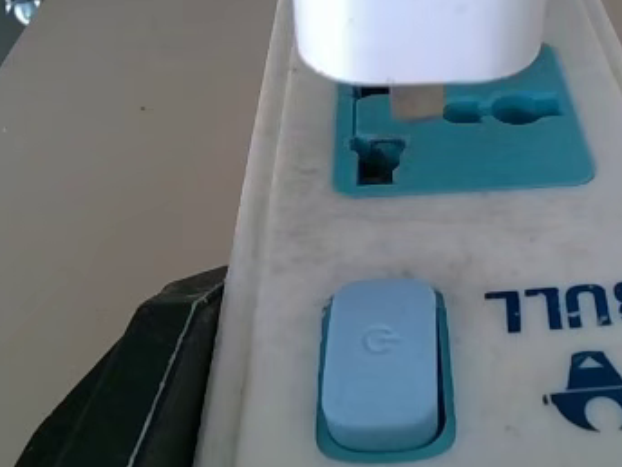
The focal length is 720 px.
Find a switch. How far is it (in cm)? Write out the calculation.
Location: (376, 361)
Endpoints: (377, 281), (381, 451)
Apparent size = √((381 − 377)² + (451 − 281)²) = 170 px
Physical size ≈ 1.7 cm
Depth = focal length × physical size / apparent size = 720 × 1.7 / 170 = 7.2 cm
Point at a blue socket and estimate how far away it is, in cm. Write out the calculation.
Location: (458, 140)
Endpoints: (335, 130), (575, 115)
Apparent size = √((575 − 335)² + (130 − 115)²) = 240 px
Physical size ≈ 3.2 cm
Depth = focal length × physical size / apparent size = 720 × 3.2 / 240 = 9.6 cm
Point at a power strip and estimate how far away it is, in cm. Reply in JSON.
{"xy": [469, 314], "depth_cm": 7.6}
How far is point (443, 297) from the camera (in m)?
0.08
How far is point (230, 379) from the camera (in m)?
0.07
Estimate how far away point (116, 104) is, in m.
0.17
